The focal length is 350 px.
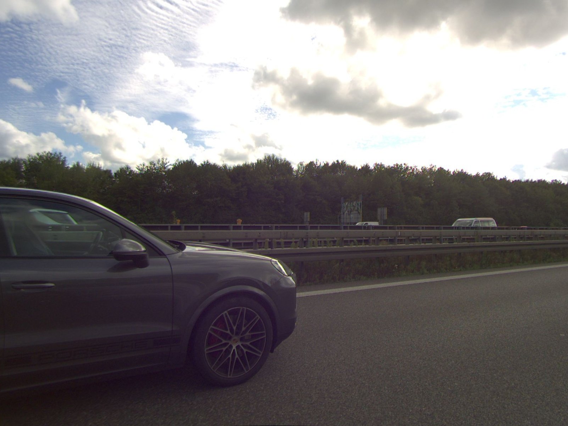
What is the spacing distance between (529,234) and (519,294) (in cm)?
986

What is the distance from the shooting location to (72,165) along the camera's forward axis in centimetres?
6482

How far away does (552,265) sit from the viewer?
39.0 ft

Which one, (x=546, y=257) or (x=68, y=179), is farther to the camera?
(x=68, y=179)

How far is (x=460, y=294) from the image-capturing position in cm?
696

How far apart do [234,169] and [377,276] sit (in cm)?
7138

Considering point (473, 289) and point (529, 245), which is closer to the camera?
point (473, 289)

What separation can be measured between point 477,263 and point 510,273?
207 centimetres

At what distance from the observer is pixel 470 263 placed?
37.6 feet

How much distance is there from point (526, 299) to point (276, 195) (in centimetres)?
7217

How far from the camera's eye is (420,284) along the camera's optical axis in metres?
8.07

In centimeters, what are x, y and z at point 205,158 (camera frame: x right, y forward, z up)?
(-1658, 7347, 1103)

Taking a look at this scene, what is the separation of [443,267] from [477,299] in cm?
430

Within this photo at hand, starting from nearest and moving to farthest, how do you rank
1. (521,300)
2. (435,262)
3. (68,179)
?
(521,300) → (435,262) → (68,179)

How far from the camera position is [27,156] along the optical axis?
2645 inches

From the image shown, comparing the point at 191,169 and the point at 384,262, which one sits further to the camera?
the point at 191,169

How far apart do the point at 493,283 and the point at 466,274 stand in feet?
4.04

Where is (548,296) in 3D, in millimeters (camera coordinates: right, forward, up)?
(5196, 7013, -1579)

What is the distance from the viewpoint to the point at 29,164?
6652 centimetres

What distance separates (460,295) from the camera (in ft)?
22.5

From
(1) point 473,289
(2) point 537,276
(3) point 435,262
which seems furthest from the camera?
(3) point 435,262

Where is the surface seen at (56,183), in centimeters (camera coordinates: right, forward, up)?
(-4258, 6440, 526)

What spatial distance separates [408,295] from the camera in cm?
675
